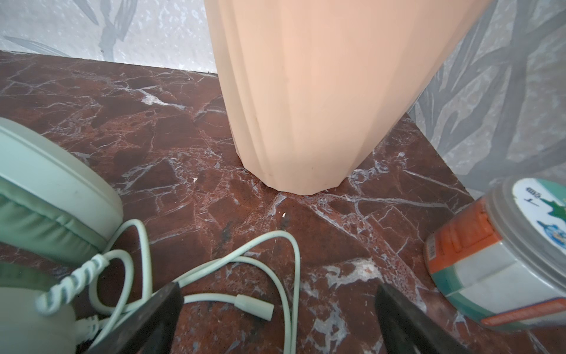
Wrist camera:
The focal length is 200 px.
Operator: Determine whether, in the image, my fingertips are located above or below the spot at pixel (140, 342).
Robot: above
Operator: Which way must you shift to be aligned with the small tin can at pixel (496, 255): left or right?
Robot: right
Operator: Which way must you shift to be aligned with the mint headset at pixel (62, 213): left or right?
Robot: left
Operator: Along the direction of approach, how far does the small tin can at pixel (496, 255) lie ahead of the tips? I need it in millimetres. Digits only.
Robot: 35
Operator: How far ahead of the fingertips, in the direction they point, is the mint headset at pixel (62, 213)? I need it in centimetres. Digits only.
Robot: 2.5
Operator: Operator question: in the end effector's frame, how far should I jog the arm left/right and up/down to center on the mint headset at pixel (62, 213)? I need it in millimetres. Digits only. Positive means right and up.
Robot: -110, 26
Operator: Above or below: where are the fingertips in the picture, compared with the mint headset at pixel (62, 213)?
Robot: below
